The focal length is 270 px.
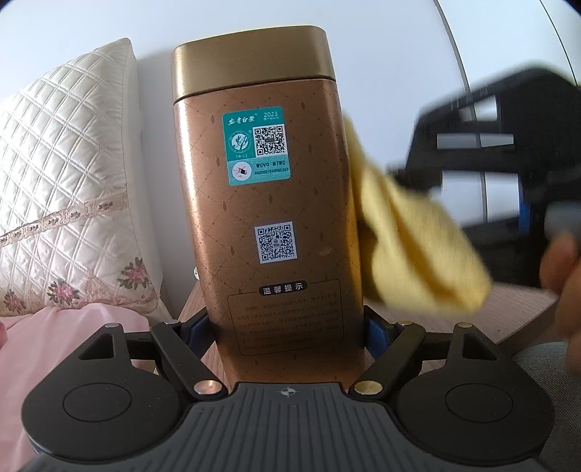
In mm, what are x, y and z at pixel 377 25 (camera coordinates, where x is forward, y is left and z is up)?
(485, -230, 526)

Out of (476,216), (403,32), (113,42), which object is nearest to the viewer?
(113,42)

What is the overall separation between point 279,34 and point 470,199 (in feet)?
2.302

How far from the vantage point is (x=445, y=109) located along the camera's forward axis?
0.089 metres

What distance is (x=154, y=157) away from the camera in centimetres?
47.6

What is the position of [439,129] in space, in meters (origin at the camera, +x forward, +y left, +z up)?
(0.092, -0.064, 0.046)

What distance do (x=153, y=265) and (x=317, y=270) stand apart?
1.457 ft

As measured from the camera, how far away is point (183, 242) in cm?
51.1

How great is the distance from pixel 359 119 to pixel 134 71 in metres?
0.477

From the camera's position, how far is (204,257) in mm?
97

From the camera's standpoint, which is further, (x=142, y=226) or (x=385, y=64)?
(x=385, y=64)

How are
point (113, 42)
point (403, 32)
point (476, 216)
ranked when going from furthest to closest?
point (476, 216) → point (403, 32) → point (113, 42)

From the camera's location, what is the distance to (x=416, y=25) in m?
0.492

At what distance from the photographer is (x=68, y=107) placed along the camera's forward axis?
1.078 ft

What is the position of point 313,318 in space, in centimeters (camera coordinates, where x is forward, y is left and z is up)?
(10.1, -1.2, -2.9)

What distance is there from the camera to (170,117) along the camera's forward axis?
1.544 feet

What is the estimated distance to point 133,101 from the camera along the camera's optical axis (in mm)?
420

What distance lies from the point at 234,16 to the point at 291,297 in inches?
24.79

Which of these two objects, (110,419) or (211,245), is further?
(211,245)

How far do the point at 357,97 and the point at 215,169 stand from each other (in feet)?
1.777

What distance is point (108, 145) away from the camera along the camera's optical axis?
36.8 centimetres

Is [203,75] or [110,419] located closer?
[110,419]

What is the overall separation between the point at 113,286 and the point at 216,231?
0.405m
